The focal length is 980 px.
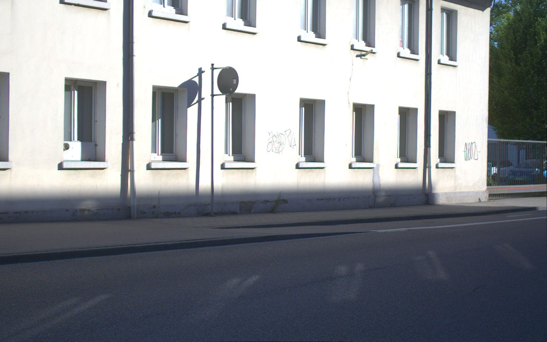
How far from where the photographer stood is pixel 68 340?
7864 millimetres

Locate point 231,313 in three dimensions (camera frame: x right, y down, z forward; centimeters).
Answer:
(-38, 140, 942)

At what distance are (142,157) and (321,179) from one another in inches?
238

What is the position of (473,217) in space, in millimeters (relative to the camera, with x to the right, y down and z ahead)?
(5286, 1296, 25500)

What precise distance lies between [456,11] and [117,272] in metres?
19.4

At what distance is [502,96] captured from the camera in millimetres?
36680

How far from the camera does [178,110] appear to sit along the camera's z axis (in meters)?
20.6

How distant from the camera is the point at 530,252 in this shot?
1593 cm

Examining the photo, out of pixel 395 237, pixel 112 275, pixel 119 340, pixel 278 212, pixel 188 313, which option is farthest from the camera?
pixel 278 212

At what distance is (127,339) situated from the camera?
7.95m

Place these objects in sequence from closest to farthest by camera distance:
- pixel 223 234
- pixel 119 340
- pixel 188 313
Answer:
pixel 119 340, pixel 188 313, pixel 223 234

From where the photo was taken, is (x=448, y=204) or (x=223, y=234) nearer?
(x=223, y=234)

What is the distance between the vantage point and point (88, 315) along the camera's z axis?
8.92m

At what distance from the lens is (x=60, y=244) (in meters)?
13.9

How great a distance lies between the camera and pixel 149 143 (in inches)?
766

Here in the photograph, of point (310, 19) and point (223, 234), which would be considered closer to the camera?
point (223, 234)

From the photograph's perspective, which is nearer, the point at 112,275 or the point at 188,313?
the point at 188,313

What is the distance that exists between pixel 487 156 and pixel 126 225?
52.0 feet

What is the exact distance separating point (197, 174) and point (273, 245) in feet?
16.7

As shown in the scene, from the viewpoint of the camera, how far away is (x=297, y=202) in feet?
75.6

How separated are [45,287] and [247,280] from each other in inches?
96.8

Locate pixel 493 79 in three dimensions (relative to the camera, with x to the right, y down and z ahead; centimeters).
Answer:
(695, -274, 3057)

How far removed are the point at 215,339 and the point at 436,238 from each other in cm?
1038
